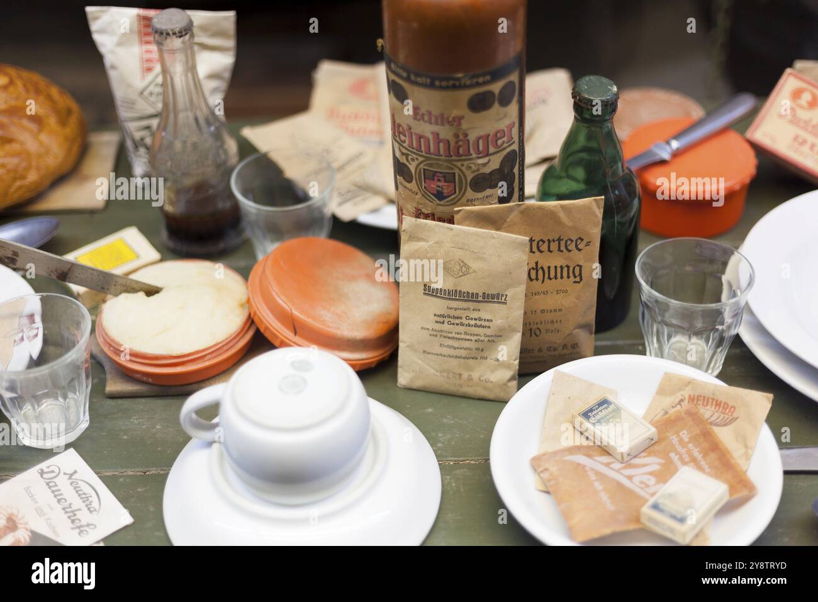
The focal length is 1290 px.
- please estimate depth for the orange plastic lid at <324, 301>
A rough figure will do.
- 89 cm
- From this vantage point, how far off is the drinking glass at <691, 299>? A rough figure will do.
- 91 cm
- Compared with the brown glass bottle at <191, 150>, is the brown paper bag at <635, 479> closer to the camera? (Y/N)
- Y
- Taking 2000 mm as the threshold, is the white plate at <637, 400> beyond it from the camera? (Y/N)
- N
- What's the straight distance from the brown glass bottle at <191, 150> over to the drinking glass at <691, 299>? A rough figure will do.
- 39 cm
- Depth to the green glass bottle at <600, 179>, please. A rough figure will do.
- 85 cm
